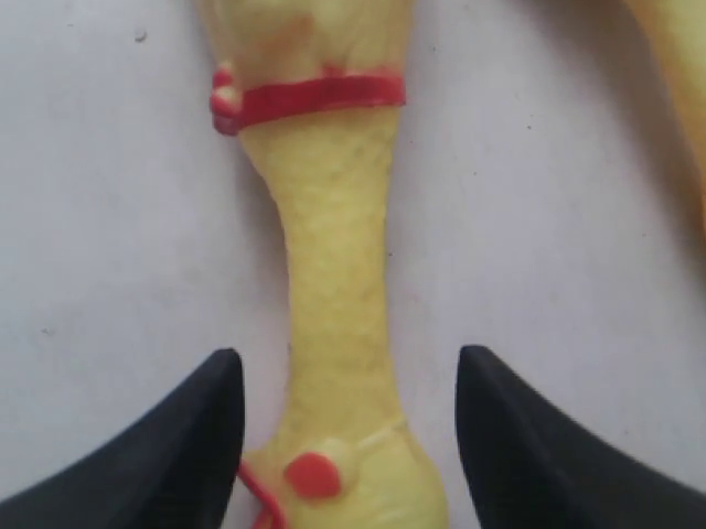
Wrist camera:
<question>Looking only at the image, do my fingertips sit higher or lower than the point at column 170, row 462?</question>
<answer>higher</answer>
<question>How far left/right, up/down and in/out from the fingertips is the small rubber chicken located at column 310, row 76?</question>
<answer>0.8 cm to the left; 6.4 cm up; 1.7 cm forward</answer>
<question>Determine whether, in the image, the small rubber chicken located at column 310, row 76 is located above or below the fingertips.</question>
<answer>above</answer>
